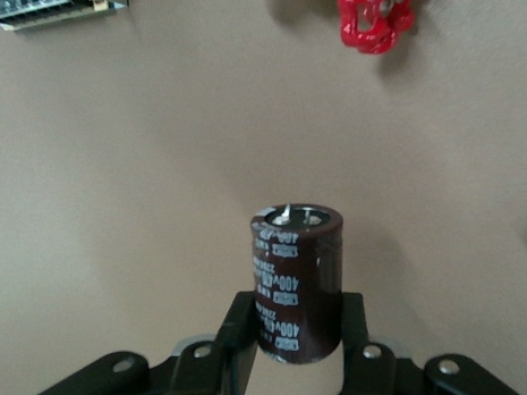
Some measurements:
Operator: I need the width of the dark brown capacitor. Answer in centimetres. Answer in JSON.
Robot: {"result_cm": 2.7}
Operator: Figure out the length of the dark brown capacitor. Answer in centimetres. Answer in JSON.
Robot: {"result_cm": 5.1}
